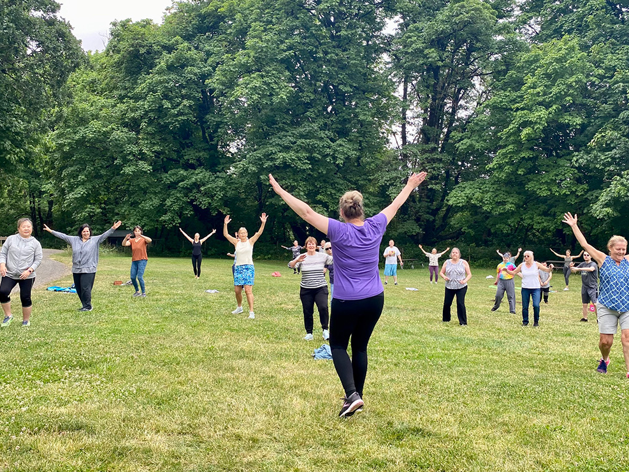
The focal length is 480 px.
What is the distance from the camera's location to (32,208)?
5401cm

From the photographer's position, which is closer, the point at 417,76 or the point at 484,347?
the point at 484,347

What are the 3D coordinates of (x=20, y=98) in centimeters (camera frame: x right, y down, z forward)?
(-1286, -602, 2157)

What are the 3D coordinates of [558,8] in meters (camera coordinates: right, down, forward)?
(17.52, -16.31, 34.13)

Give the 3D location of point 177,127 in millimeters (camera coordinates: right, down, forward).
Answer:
(-10549, -8386, 37592)

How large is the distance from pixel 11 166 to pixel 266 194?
1869 centimetres

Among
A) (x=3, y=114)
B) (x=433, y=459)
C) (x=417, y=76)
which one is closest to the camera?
(x=433, y=459)

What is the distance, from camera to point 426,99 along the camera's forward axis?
39337 millimetres

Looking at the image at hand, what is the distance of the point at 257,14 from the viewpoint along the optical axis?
35033 mm

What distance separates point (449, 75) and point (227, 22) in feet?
58.8

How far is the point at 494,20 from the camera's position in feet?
108

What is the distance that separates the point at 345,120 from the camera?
36235mm

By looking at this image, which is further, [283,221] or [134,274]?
[283,221]

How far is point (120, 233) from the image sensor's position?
40.5 metres

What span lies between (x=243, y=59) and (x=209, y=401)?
30.1 meters

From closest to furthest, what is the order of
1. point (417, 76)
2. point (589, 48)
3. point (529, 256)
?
point (529, 256)
point (589, 48)
point (417, 76)

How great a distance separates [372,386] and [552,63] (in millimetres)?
30507

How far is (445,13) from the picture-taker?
33.2 m

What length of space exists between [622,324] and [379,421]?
433cm

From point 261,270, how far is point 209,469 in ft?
79.5

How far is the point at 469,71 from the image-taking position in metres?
36.9

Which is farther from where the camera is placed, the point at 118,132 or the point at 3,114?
the point at 118,132

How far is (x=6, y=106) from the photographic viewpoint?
67.9 ft
